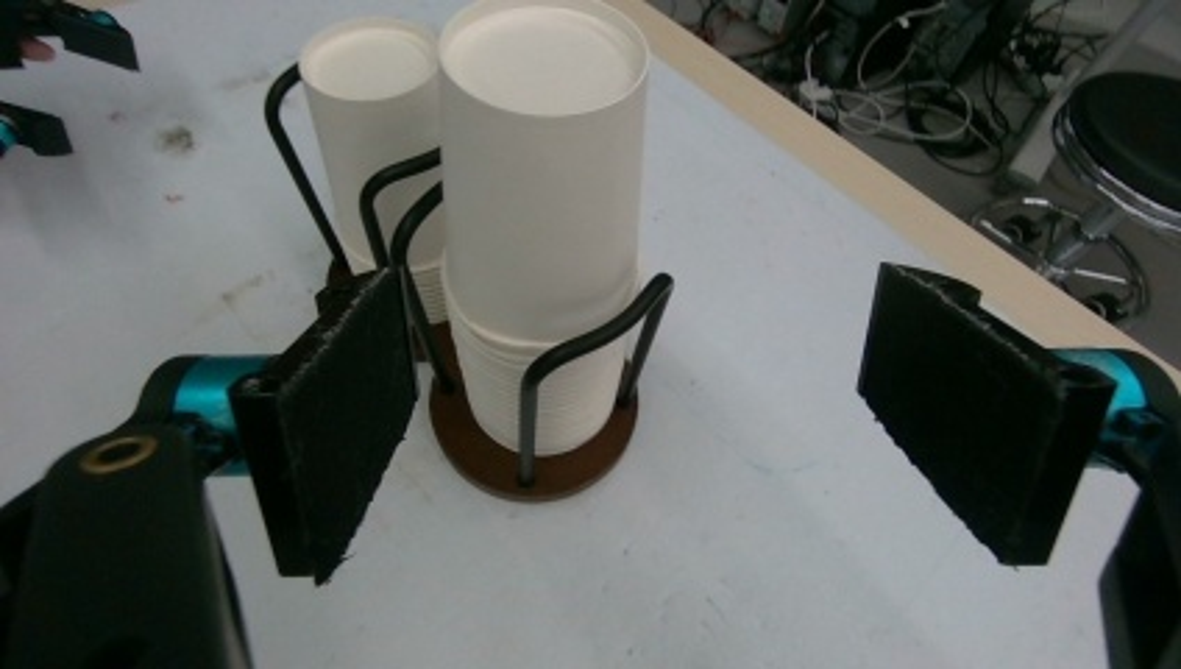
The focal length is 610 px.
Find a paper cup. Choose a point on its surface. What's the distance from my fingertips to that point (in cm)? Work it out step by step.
Where the fingertips would meet: at (637, 368), depth: about 11.2 cm
Paper cup: at (544, 59), depth: about 16.3 cm
Ahead = object depth - fingertip depth = 16.3 - 11.2 = 5.1 cm
Right of the fingertips: about -2.1 cm
Down from the fingertips: about -8.0 cm
Distance = sqrt(ahead^2 + right^2 + down^2) = sqrt(5.1^2 + (-2.1)^2 + (-8.0)^2) = 9.7 cm
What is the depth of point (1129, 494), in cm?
31.8
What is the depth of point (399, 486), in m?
0.294
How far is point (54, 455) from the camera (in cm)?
29.1
